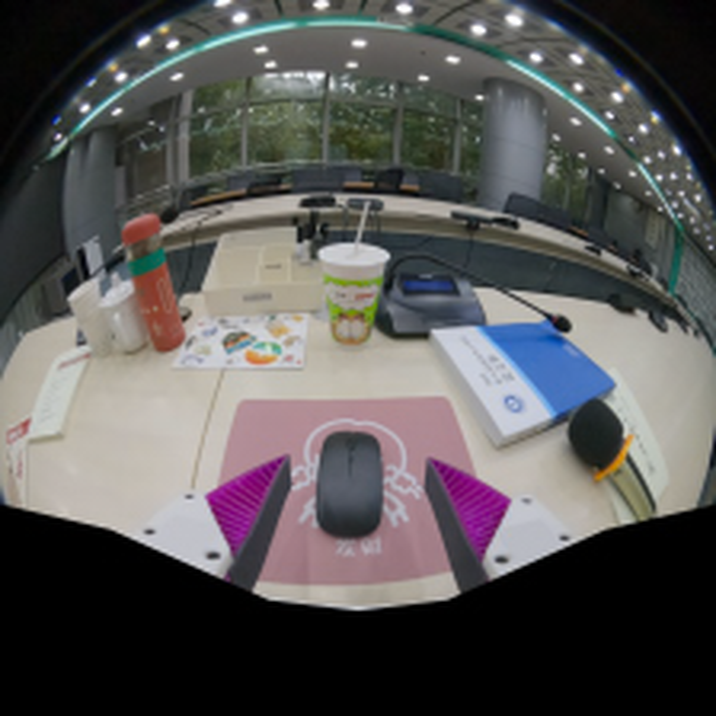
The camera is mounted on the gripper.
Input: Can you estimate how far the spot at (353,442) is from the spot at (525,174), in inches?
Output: 160 in
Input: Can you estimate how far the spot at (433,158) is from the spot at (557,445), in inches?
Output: 206 in
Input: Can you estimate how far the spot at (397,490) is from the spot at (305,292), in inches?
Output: 14 in
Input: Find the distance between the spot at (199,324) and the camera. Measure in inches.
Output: 18 in
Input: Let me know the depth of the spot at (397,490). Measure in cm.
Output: 24 cm
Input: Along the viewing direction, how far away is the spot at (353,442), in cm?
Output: 26 cm
